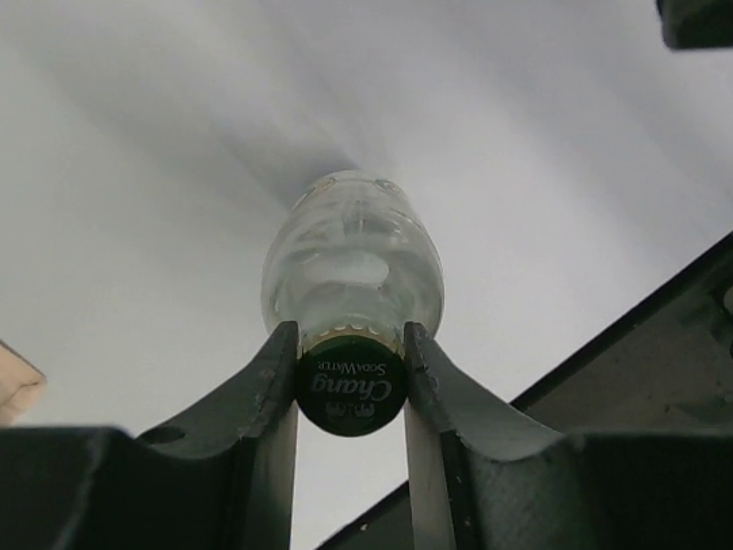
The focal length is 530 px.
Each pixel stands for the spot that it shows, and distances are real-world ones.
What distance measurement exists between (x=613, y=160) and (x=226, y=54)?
0.219 metres

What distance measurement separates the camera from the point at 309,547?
0.393 meters

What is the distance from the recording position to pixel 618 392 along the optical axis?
34.1cm

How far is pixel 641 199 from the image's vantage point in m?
0.302

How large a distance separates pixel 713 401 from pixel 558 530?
37.5cm

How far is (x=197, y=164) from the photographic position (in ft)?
0.979

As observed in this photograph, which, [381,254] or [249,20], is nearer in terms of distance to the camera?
[381,254]

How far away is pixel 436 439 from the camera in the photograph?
0.234ft

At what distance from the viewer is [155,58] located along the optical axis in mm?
280

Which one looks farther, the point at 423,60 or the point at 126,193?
the point at 126,193

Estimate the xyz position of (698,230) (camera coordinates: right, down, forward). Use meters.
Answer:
(0.194, -0.026, 0.308)

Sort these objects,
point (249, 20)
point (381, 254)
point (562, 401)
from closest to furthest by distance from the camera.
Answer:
point (381, 254) → point (249, 20) → point (562, 401)

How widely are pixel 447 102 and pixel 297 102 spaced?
0.082 m

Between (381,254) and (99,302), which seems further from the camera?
(99,302)

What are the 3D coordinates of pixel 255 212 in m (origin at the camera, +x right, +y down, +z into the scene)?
(-0.065, -0.037, 0.307)

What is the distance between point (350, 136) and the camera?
0.292m

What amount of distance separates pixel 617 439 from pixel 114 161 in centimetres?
31.8

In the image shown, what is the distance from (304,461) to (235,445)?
31.8 cm

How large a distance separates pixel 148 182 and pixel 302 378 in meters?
0.230

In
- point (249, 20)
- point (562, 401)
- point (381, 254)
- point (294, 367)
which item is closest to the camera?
point (294, 367)

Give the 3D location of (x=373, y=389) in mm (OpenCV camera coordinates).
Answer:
(2, 27, 123)

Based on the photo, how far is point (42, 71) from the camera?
0.926 feet

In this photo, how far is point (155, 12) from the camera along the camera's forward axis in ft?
0.892
